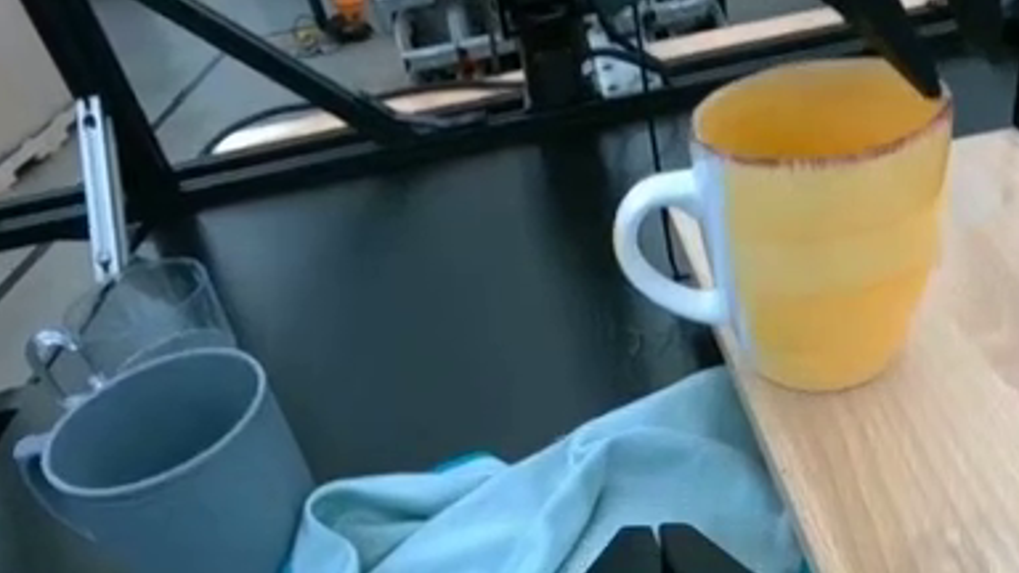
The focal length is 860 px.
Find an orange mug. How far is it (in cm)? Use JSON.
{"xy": [829, 194], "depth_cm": 26.9}
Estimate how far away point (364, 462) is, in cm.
42.1
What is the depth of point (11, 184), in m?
3.268
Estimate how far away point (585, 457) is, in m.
0.333
